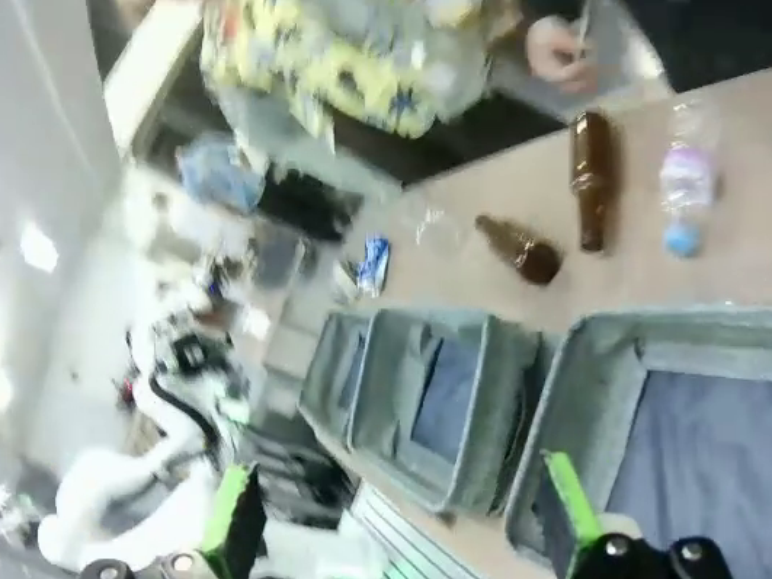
**How far should the jaws open to grab the base-on brown bottle at pixel 515,243, in centimeters?**
5.0 centimeters.

**For this image, determine the depth of the base-on brown bottle at pixel 515,243. In centimeters, please.**
64.0 centimeters.

